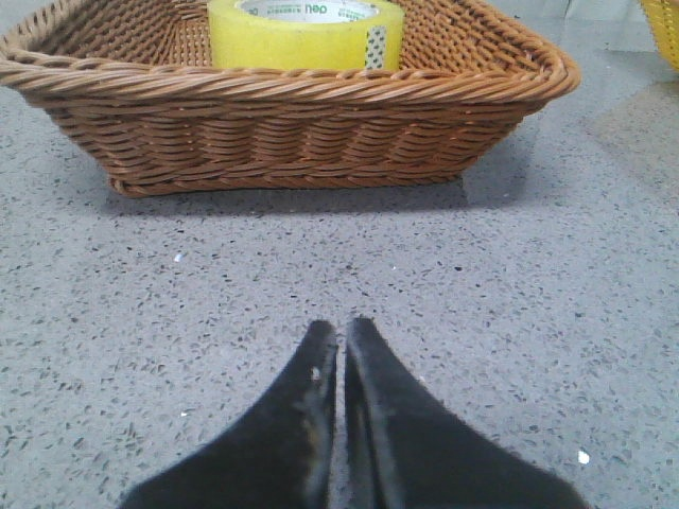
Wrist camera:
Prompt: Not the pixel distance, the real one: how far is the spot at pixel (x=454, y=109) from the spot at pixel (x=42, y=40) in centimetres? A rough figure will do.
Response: 18 centimeters

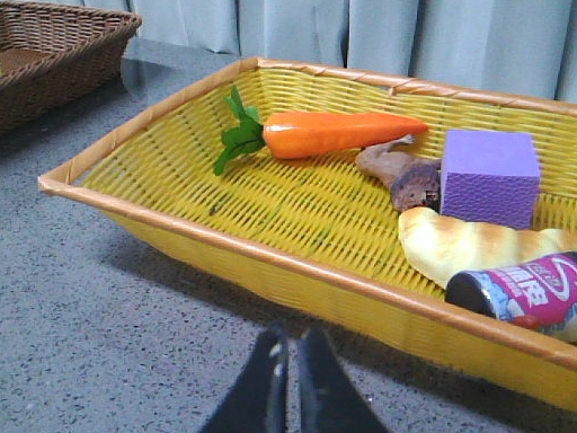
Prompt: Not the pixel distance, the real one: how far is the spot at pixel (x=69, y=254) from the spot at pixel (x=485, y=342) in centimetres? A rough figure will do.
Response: 29 centimeters

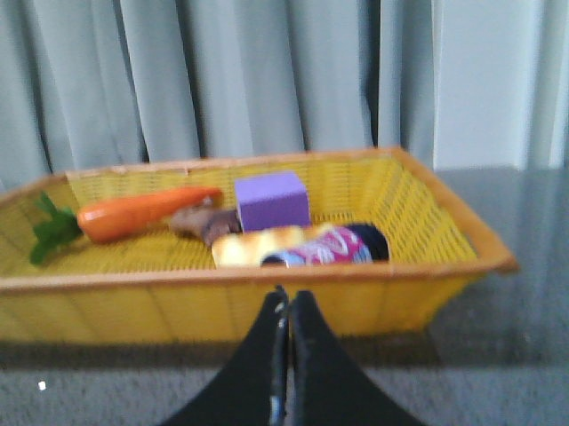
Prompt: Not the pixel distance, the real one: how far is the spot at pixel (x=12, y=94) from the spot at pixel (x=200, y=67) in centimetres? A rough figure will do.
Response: 28 centimeters

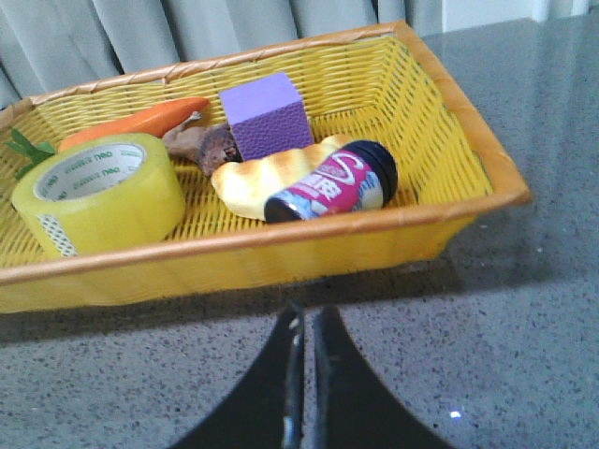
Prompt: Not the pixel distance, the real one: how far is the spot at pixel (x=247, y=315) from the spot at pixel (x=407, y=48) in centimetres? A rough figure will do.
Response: 24 centimeters

